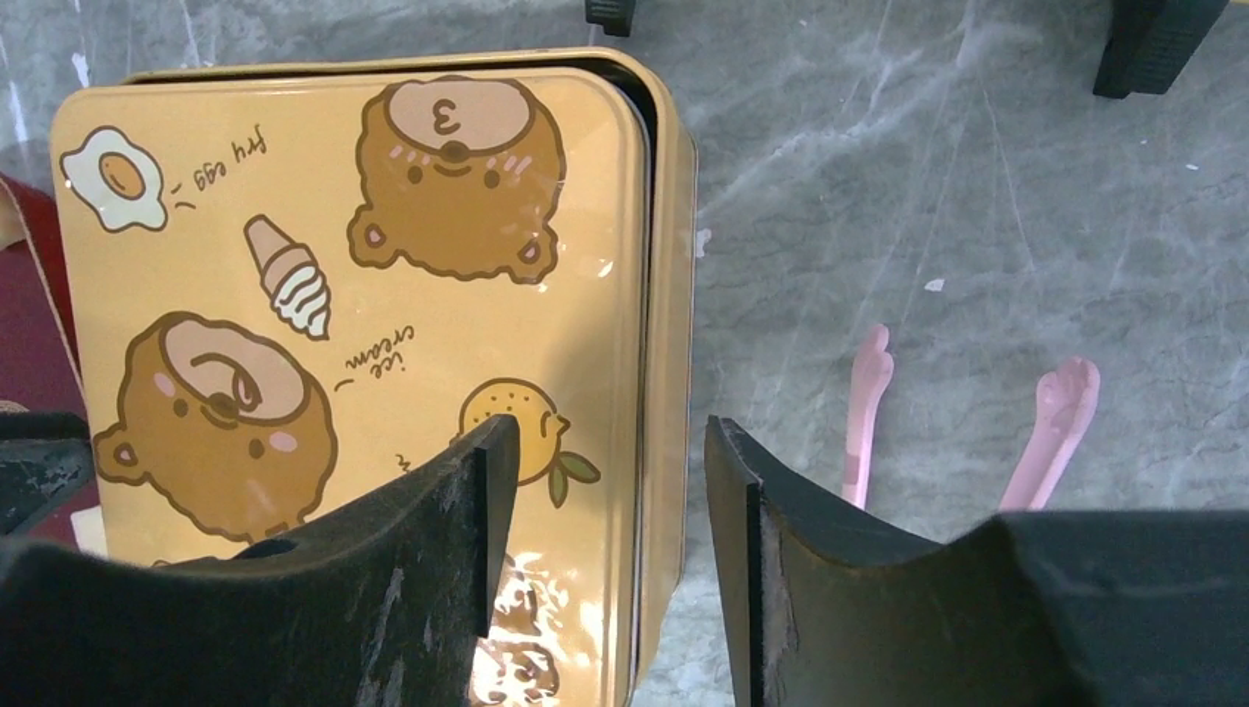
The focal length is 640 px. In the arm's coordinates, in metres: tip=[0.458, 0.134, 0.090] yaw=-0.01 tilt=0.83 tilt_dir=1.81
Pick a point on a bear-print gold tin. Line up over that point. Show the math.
Bear-print gold tin: at (368, 295)
Going straight down, the gripper lands at: (623, 423)
Gap right in the image: about -0.072 m
Gap up in the image: about 0.032 m
Image right, in the arm's axes = (cos(yaw), sin(yaw)) = (cos(-0.01), sin(-0.01)) = (1.000, -0.010)
Image up, in the arm's axes = (-sin(yaw), cos(yaw)) = (0.010, 1.000)
Move = gap right * image right + gap up * image up = -0.072 * (1.000, -0.010) + 0.032 * (0.010, 1.000) = (-0.072, 0.033) m
Target = tip + move = (0.458, 0.134) + (-0.072, 0.033) = (0.386, 0.167) m
Length of the move = sqrt((-0.072)^2 + 0.033^2) = 0.079 m
Lined up already (within 0.02 m)? 0.079 >= 0.02, so no
